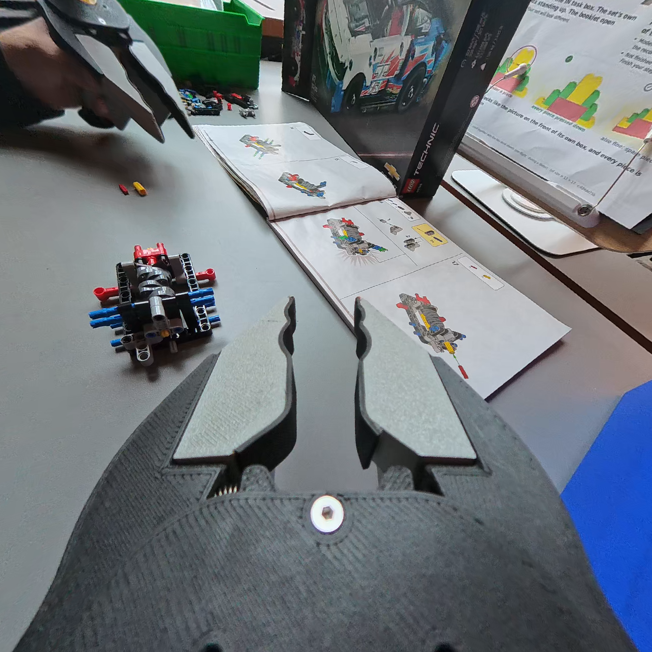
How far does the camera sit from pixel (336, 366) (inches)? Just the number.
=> 8.4
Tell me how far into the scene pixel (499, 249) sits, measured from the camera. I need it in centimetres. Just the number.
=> 35.5
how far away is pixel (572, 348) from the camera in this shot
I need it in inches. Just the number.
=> 10.5
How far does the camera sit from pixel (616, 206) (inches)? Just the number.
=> 11.0
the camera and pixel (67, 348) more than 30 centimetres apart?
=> no
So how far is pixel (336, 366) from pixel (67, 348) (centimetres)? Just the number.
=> 18.9
